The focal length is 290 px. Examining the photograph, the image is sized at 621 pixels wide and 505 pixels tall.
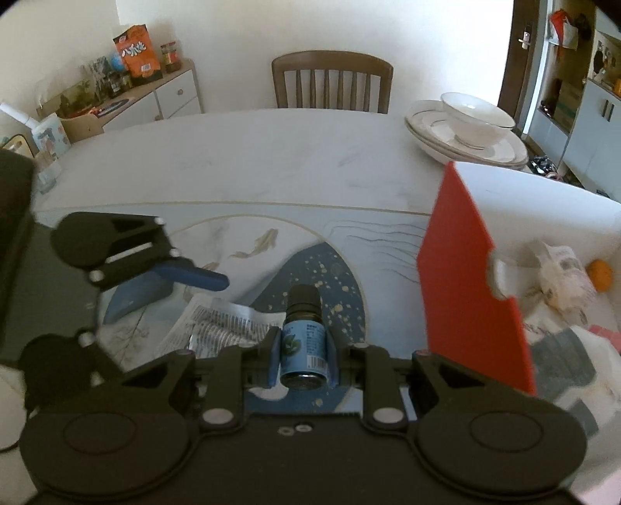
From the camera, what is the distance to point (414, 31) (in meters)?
0.741

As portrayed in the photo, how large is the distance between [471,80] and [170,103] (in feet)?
3.848

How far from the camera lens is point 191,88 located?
98.6 cm

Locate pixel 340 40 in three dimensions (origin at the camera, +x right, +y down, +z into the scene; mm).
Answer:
(135, -836, 832)

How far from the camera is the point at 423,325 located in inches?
8.59

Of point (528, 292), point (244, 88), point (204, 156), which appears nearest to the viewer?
point (528, 292)

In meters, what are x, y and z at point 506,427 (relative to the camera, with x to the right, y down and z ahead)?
(0.044, 0.035, 0.044)

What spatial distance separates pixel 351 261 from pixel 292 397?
133 millimetres

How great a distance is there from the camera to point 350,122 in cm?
45.7

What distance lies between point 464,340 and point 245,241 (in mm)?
218

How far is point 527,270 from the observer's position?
0.776ft

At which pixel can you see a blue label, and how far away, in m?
[303, 342], 0.129 m

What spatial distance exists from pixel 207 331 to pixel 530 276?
304 millimetres

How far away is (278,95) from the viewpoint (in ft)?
3.273

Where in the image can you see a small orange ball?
(600, 275)

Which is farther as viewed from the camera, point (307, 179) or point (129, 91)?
point (129, 91)

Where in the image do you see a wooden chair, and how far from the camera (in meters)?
(332, 84), 0.952 meters

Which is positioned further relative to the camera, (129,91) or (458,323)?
(129,91)

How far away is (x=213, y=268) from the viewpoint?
0.267m

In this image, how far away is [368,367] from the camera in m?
0.085

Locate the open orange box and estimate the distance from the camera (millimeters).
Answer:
[466,280], 151 millimeters
